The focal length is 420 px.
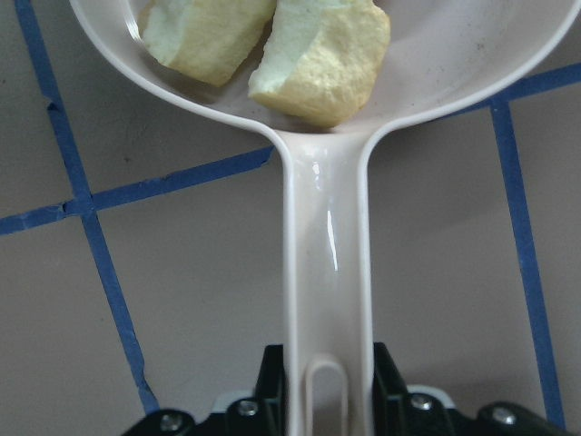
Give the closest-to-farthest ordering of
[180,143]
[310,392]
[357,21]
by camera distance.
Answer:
[310,392] < [357,21] < [180,143]

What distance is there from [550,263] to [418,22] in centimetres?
15.2

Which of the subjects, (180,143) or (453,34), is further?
(180,143)

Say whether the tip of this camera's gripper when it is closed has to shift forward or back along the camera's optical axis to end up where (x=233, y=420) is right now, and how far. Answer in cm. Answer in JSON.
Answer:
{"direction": "back", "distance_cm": 5.2}

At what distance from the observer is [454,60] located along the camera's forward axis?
201mm

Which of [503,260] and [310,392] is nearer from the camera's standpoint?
[310,392]

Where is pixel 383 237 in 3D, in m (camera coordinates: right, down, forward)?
(0.052, 0.011, 0.240)

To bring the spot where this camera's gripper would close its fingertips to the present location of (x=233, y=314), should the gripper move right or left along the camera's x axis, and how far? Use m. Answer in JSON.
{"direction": "left", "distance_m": 0.046}

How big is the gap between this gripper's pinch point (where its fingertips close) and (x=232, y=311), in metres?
0.101

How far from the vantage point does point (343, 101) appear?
20.0 centimetres

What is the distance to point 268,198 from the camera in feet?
0.787

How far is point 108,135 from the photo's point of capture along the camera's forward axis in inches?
9.40

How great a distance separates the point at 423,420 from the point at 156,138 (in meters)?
0.197

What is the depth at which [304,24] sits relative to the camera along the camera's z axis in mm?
195

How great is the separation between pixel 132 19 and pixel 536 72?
21.3 cm

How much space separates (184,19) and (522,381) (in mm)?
272

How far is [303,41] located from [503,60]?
0.090 m

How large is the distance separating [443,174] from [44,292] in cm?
24.3

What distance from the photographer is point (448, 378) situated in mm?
250

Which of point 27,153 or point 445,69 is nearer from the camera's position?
point 445,69

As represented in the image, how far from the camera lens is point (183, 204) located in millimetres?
242

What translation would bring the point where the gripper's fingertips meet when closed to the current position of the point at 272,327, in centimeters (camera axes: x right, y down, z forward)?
(-2.3, 0.7, 9.0)

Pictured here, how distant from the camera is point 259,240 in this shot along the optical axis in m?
0.243

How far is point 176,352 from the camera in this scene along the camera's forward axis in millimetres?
255

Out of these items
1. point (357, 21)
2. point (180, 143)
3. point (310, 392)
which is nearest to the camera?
point (310, 392)

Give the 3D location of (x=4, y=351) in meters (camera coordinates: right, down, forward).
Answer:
(-0.178, 0.083, 0.260)

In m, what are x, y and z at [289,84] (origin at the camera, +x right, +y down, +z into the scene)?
(-0.002, -0.062, 0.195)
